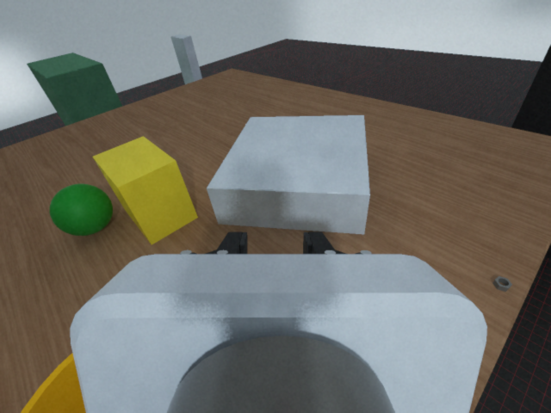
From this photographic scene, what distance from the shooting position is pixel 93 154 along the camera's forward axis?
0.471 m

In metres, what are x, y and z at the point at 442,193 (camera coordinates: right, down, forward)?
(0.183, -0.015, 0.308)

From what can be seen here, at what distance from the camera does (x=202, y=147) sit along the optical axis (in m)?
0.448

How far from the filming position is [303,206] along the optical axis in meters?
0.266

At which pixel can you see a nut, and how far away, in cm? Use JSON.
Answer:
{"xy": [503, 281], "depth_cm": 22.0}

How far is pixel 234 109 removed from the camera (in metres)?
0.555

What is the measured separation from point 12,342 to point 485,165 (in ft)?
1.652

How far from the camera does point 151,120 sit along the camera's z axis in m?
0.560

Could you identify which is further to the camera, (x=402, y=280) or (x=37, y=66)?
(x=37, y=66)

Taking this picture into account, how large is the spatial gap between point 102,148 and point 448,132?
553mm

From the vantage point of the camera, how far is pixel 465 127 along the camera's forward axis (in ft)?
1.339

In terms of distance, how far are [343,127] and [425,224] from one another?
0.145m

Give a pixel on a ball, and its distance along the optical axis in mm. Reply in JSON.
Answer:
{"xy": [81, 209], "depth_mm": 282}

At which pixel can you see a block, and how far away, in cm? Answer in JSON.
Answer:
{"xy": [148, 187], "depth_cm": 26.4}

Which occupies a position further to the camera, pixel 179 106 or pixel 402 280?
pixel 179 106

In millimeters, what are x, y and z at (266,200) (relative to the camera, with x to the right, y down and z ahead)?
(-9, -6, 269)

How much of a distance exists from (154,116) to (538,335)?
4.872 ft

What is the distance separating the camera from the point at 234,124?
0.502 m

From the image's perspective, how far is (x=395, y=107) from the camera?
48.3 cm

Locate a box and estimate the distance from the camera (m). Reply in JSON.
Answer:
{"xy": [295, 175], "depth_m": 0.274}

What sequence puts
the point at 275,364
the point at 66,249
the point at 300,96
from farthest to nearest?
the point at 300,96 > the point at 66,249 > the point at 275,364
